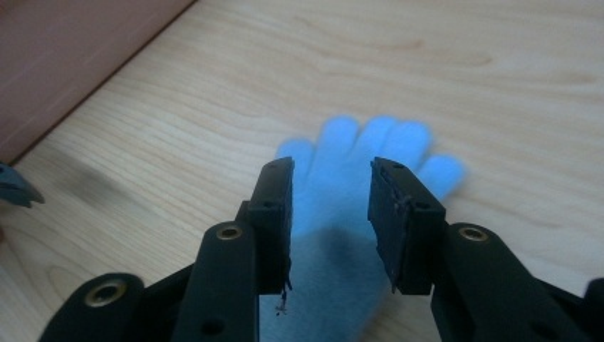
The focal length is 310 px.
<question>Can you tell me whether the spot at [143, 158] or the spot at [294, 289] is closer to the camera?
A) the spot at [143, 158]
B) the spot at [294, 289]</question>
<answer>B) the spot at [294, 289]</answer>
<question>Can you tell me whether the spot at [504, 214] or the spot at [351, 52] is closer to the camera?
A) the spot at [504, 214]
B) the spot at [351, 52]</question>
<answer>A) the spot at [504, 214]</answer>
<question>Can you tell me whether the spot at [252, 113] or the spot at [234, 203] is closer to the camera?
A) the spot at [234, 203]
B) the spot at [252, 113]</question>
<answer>A) the spot at [234, 203]</answer>
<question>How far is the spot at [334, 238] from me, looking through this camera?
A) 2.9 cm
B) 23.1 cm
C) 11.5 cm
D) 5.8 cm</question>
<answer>C) 11.5 cm</answer>
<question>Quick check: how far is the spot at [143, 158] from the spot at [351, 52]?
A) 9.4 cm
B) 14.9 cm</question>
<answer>B) 14.9 cm</answer>
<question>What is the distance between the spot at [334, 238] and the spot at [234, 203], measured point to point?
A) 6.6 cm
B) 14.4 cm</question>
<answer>A) 6.6 cm</answer>
